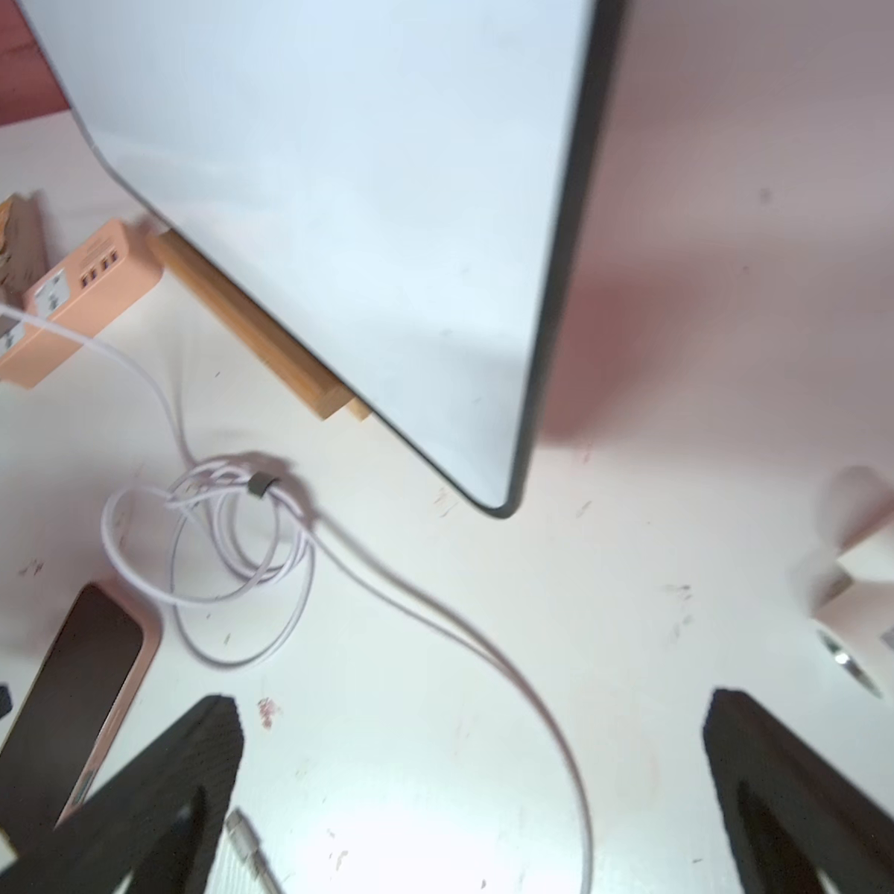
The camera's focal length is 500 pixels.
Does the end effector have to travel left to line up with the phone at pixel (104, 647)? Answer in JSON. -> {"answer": true}
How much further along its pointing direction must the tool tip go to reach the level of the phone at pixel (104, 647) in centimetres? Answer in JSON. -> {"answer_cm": 17.2}
